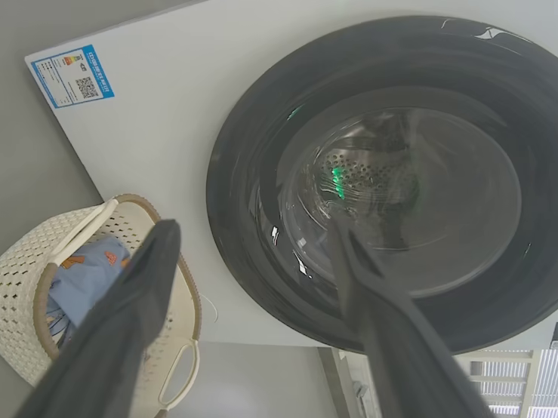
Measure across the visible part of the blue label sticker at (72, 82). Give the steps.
Physical span ≈ 6.6 cm
Endpoints: (64, 52), (79, 103)
Span in the image = √((79 − 64)² + (103 − 52)²) = 53 px
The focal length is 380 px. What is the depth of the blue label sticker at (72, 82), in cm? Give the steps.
Depth = focal length × physical span ÷ span in the image = 380 × 6.6 ÷ 53 = 47.3 cm
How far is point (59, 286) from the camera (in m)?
0.423
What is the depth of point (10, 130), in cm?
47.3
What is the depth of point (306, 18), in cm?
38.8
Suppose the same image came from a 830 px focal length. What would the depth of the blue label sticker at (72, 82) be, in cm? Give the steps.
Depth = focal length × physical span ÷ span in the image = 830 × 6.6 ÷ 53 = 103.4 cm
